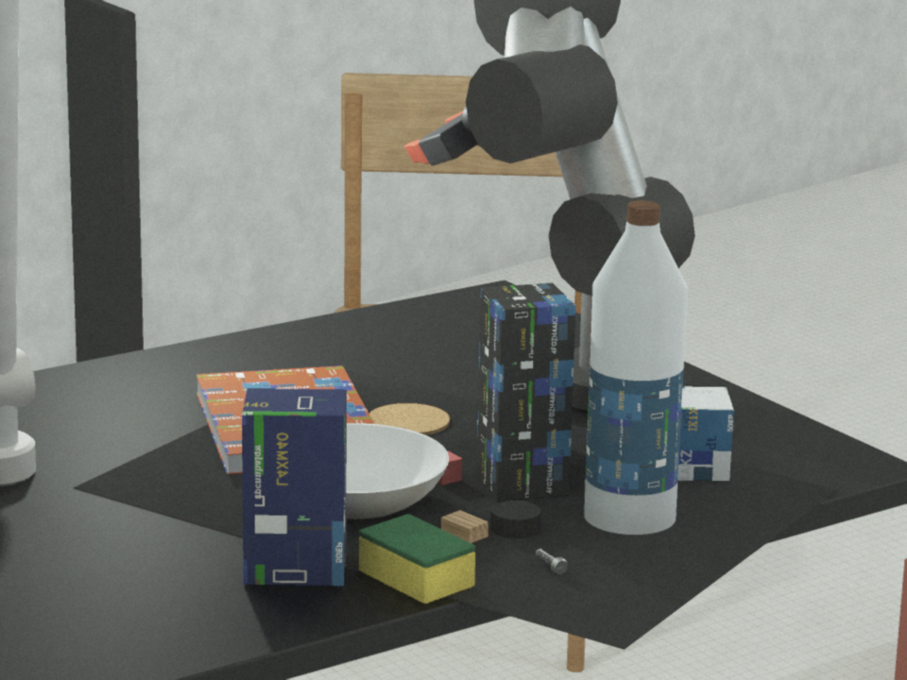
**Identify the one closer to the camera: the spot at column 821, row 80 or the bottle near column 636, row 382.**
The bottle near column 636, row 382

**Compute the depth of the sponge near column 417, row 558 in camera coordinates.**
219 centimetres

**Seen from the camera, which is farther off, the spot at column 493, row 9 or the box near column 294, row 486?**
The spot at column 493, row 9

